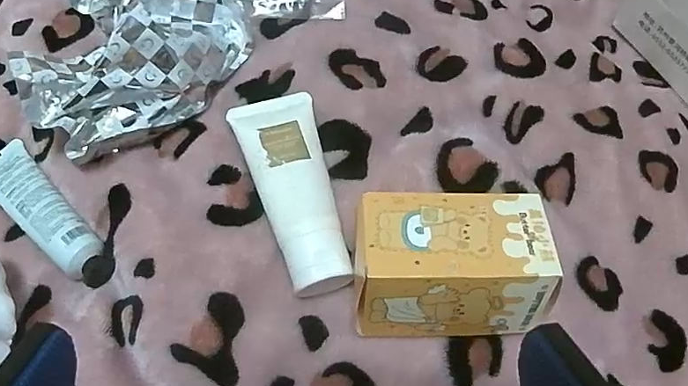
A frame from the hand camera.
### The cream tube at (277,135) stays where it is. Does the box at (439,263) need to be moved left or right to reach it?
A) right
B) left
B) left

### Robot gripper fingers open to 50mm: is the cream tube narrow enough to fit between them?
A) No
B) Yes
B) Yes

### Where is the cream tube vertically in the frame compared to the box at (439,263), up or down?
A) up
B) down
A) up

